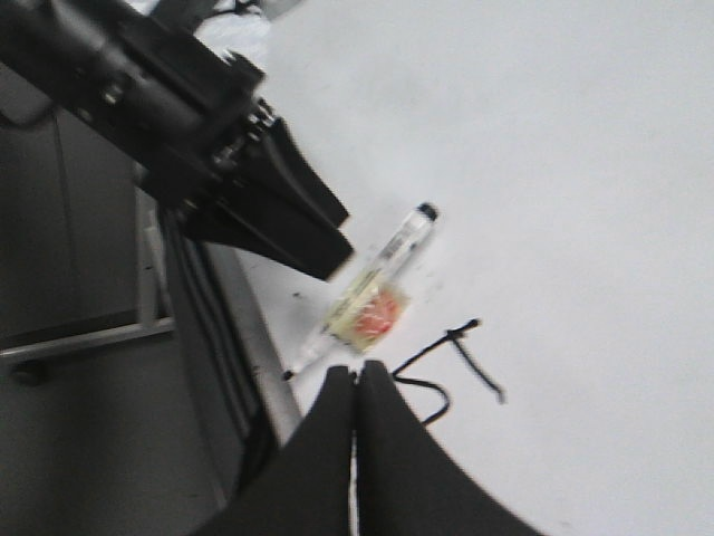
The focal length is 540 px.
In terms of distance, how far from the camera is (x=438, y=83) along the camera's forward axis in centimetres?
38.9

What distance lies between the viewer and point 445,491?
0.069 meters

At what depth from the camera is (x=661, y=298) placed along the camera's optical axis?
10.48 inches

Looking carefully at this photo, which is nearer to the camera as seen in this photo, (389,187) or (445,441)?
(445,441)

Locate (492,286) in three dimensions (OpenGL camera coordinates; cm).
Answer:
(7.5, -1.7, -31.1)

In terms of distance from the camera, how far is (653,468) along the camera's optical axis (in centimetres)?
24.1

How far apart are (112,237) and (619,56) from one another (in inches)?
42.41

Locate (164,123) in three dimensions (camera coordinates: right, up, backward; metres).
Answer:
(-0.076, 0.051, -0.212)

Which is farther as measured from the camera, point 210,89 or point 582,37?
point 582,37

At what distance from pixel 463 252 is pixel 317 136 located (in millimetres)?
165

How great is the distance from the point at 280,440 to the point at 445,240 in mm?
158

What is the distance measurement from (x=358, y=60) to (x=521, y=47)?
0.133 m

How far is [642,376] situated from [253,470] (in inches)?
9.17

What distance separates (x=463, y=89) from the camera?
1.235ft

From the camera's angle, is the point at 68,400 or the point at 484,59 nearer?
the point at 484,59

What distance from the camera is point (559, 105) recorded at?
0.335 metres

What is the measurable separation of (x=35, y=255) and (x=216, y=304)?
36.36 inches

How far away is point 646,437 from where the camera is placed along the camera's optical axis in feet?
0.810

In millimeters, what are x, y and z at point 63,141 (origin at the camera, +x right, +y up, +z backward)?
(-510, 196, -942)

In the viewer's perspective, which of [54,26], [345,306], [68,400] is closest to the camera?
[54,26]

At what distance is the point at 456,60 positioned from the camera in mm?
388

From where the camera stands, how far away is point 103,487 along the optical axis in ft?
3.825

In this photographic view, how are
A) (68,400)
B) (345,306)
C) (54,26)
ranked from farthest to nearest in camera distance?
(68,400)
(345,306)
(54,26)
